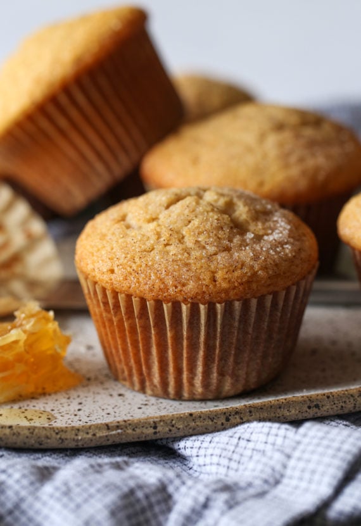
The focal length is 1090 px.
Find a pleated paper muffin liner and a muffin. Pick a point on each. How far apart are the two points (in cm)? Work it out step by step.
Pleated paper muffin liner: pixel (197, 341), depth ~ 33.6 cm
Muffin: pixel (197, 289), depth ~ 32.4 cm
Gap across the image ~ 1.6 cm
Depth gap = 33.6 - 32.4 = 1.2 cm
Total distance = sqrt(gap across the image**2 + depth gap**2) = sqrt(1.6**2 + 1.2**2) = 2.0 cm
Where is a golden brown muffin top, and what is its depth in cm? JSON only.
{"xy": [197, 246], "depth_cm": 33.2}
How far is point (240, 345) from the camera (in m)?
0.340
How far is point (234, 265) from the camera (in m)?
0.328
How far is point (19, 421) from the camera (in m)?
0.325
